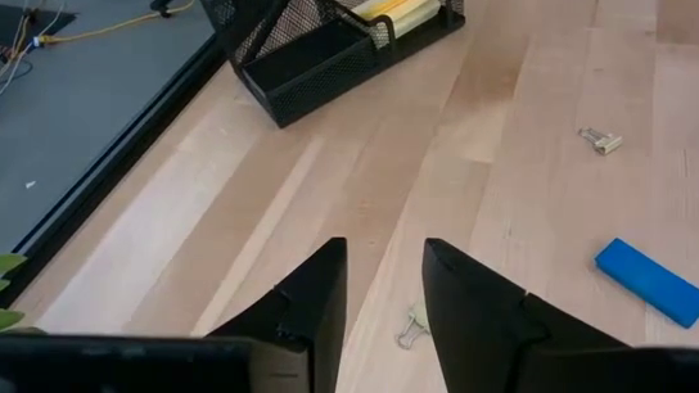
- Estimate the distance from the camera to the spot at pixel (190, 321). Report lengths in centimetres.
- around 25.9 cm
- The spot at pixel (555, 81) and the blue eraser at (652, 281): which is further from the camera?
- the spot at pixel (555, 81)
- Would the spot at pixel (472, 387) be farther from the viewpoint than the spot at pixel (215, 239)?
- nope
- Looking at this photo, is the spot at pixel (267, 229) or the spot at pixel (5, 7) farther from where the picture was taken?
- the spot at pixel (5, 7)
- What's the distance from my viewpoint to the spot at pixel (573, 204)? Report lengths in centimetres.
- around 26.0 cm
